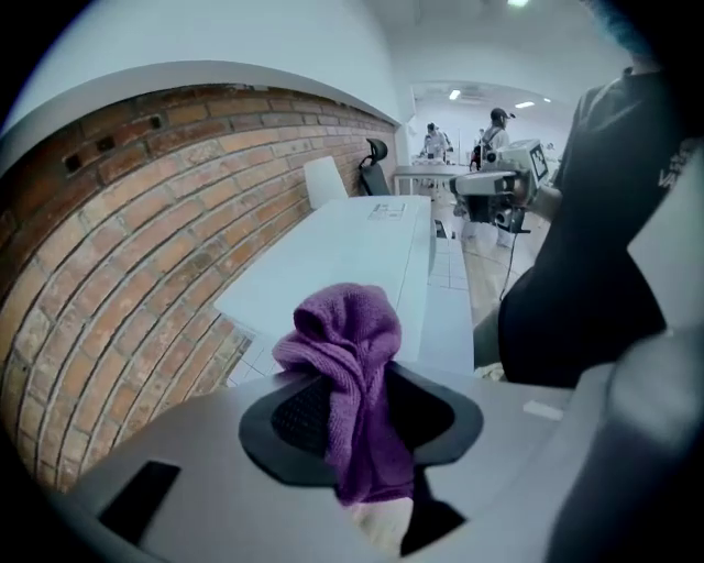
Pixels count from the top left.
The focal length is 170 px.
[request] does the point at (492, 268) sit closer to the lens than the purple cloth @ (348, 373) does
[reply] no
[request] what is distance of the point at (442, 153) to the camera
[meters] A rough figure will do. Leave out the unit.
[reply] 2.85
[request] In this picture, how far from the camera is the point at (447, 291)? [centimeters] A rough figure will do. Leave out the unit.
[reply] 47
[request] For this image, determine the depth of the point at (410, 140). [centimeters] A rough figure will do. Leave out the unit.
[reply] 230
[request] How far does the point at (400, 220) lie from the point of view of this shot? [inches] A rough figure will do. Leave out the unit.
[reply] 12
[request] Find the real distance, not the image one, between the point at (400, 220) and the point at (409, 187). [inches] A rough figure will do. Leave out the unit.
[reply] 117
